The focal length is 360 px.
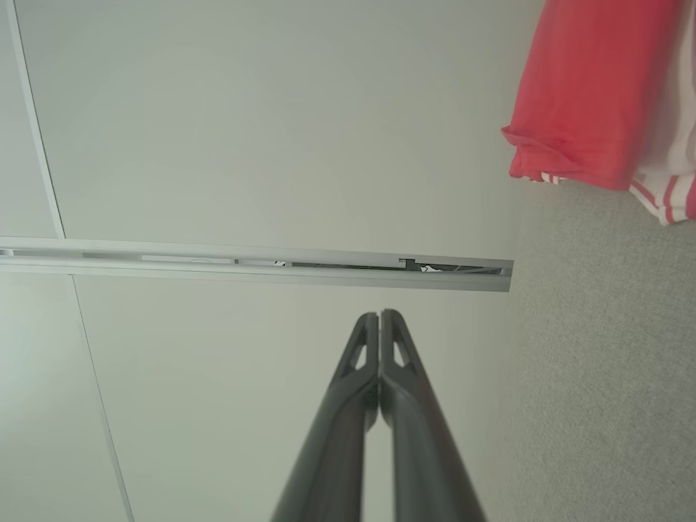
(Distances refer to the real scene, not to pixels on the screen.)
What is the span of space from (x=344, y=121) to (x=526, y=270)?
482mm

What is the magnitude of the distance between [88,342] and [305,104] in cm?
71.0

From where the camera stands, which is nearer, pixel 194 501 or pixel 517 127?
pixel 517 127

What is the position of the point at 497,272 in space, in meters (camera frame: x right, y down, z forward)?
(0.318, 0.025, 0.741)

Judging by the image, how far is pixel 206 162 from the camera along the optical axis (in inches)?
29.92

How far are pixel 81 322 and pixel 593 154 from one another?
968 millimetres

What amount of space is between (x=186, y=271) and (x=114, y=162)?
0.258 metres

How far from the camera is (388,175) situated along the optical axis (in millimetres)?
724

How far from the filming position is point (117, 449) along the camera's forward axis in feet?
3.050

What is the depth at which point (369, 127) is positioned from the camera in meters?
0.711

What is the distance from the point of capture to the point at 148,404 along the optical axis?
0.885 meters

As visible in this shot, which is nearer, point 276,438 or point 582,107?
point 582,107

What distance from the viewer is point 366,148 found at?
720 mm

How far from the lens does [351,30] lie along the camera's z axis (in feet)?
2.236

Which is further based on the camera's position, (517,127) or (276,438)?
(276,438)

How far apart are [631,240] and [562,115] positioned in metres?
0.098

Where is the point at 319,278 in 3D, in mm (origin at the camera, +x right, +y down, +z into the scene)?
(-62, 40, 782)

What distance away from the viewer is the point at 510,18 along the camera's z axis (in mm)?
639

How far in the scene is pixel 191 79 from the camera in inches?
28.73

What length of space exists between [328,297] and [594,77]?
638 millimetres

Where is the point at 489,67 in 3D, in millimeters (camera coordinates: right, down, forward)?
(259, -354, 660)

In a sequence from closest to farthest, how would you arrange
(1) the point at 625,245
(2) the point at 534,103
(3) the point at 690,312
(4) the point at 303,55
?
(3) the point at 690,312 < (1) the point at 625,245 < (2) the point at 534,103 < (4) the point at 303,55

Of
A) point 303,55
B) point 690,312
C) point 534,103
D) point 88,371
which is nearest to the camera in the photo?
point 690,312
